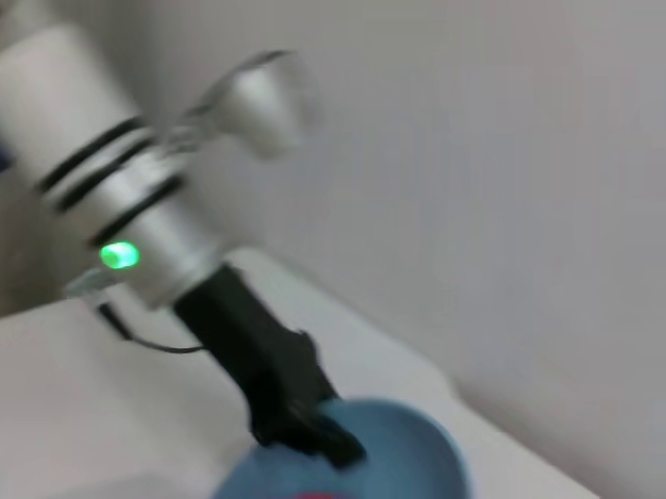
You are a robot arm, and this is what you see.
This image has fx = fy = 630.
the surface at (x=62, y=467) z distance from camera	52.4 centimetres
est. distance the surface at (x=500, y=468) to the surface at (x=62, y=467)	36.6 centimetres
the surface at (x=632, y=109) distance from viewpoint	42.4 centimetres
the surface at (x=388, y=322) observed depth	68.2 centimetres
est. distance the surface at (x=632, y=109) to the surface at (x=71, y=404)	53.0 centimetres
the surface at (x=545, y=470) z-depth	54.9 centimetres
